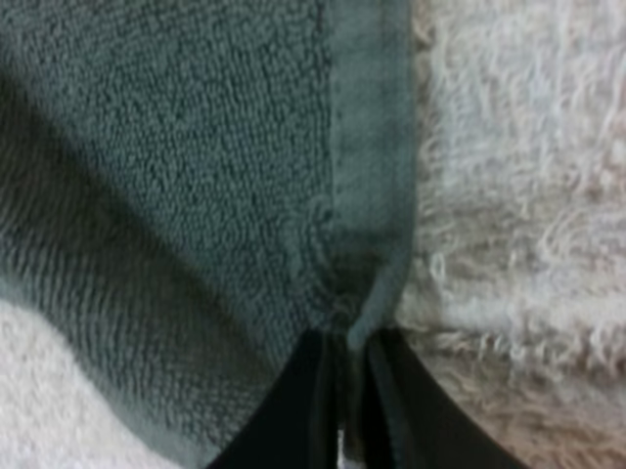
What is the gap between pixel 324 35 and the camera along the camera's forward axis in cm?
10.5

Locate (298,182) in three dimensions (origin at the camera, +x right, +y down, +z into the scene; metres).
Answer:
(-0.004, -0.012, 0.115)

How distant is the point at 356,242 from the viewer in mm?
112

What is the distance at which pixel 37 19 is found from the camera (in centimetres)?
13.3

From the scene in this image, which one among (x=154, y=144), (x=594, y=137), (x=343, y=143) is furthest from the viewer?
(x=154, y=144)

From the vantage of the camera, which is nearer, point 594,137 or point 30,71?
point 594,137

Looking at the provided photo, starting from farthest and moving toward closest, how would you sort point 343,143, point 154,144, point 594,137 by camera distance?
1. point 154,144
2. point 343,143
3. point 594,137

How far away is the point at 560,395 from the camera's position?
10.0 cm

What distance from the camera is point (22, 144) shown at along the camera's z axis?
14.9 centimetres

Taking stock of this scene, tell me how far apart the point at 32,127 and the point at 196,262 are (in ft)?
0.179

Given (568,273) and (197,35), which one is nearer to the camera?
(568,273)

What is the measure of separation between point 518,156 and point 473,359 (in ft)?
0.120

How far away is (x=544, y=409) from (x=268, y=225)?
0.203ft

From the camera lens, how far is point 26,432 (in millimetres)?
190

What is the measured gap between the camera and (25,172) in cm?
15.0

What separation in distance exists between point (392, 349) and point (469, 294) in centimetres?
1.7

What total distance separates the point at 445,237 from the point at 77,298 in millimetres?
96

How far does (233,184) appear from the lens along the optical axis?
123mm

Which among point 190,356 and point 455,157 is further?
point 190,356

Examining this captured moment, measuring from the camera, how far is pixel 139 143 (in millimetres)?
132

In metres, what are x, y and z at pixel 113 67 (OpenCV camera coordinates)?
(-0.045, -0.038, 0.130)

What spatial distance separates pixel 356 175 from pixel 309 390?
41mm

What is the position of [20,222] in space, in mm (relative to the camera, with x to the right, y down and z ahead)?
(-75, -5, 151)
